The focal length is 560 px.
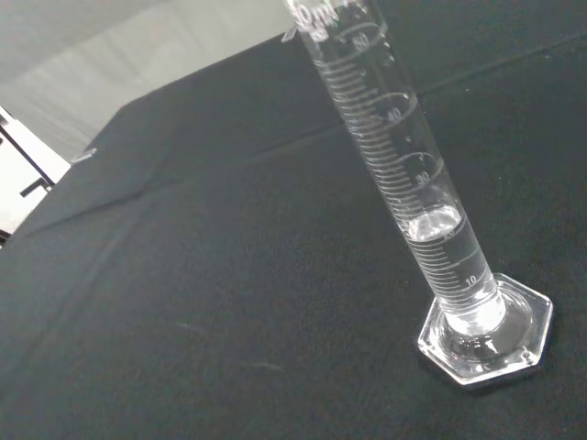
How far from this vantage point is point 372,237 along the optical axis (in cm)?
35.8

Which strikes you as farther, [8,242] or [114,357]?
[8,242]

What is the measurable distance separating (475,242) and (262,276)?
0.184m

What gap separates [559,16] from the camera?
456 mm

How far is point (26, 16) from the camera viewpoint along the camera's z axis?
6.273 ft

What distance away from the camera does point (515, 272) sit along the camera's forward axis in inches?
11.12

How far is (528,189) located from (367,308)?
0.115 metres

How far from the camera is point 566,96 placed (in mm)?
371

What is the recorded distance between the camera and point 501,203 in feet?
1.066

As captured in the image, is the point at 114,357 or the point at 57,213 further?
the point at 57,213

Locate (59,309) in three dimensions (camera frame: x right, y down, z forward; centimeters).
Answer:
(-20.9, 7.9, 50.0)

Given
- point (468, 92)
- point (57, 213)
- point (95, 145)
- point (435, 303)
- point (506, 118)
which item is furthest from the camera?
point (95, 145)

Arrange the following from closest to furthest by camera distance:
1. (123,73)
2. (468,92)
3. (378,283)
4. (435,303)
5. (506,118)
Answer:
(435,303)
(378,283)
(506,118)
(468,92)
(123,73)

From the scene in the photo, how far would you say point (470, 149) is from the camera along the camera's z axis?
14.91 inches

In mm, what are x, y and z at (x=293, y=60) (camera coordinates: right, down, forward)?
(-2, -199, 693)

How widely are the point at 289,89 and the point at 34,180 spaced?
2.584 m

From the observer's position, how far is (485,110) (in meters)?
0.405

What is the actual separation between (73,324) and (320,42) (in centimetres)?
37.6

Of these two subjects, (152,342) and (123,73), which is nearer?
(152,342)

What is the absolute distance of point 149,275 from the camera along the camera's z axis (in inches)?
18.32

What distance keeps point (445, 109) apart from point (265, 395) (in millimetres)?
259

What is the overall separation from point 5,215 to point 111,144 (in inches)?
91.35

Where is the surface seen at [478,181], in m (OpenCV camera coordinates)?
(0.113, -0.025, 0.350)
